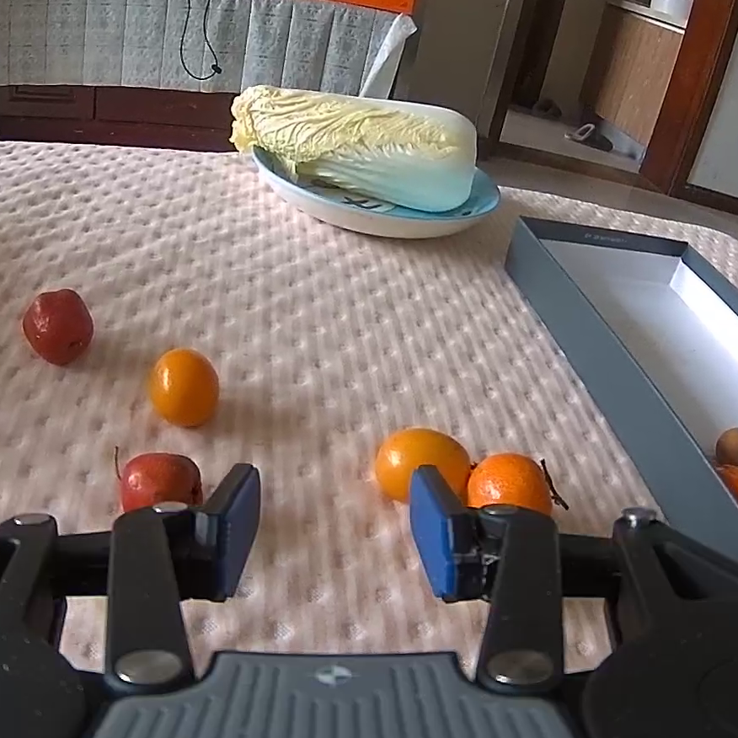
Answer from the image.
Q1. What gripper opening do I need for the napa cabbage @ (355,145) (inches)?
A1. About 3.0in, judging by the image.

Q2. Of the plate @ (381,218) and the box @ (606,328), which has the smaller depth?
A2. The box, by the look of it.

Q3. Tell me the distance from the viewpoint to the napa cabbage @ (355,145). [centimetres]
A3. That's 47.9cm.

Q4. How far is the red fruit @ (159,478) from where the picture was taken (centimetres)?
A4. About 22.0cm.

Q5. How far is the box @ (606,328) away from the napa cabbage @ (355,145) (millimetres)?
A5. ~245mm

